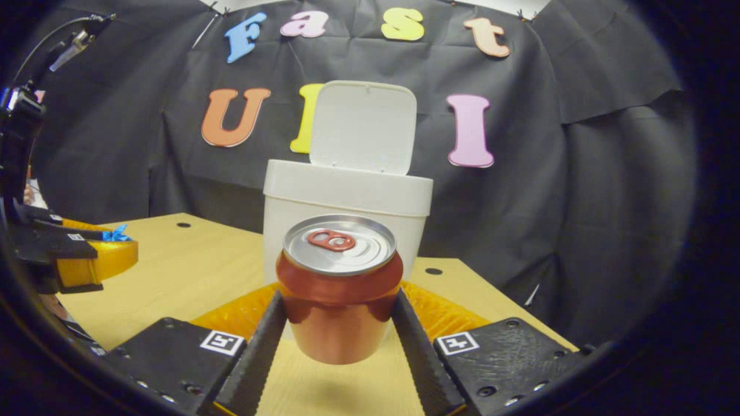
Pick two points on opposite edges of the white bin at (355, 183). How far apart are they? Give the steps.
Physical span: about 19.3 cm
Opposite edges: (265, 182), (432, 182)
Span in pixels = 432 - 265 = 167 px
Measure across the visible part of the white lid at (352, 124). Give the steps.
Physical span: about 19.7 cm
Opposite edges: (313, 120), (414, 132)
Span in pixels = sqrt((414 - 313)^2 + (132 - 120)^2) = 102 px
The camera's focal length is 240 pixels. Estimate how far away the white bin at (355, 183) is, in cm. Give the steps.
Depth = focal length * physical span / span in pixels = 240 * 19.3 / 167 = 27.7 cm
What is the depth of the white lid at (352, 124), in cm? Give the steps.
Depth = focal length * physical span / span in pixels = 240 * 19.7 / 102 = 46.4 cm
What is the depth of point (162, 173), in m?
0.90
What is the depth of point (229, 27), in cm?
97.1
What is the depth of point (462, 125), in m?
0.74
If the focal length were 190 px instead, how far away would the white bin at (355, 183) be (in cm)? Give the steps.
Depth = focal length * physical span / span in pixels = 190 * 19.3 / 167 = 22.0 cm
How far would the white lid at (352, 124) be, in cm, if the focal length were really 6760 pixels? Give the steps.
Depth = focal length * physical span / span in pixels = 6760 * 19.7 / 102 = 1305.6 cm
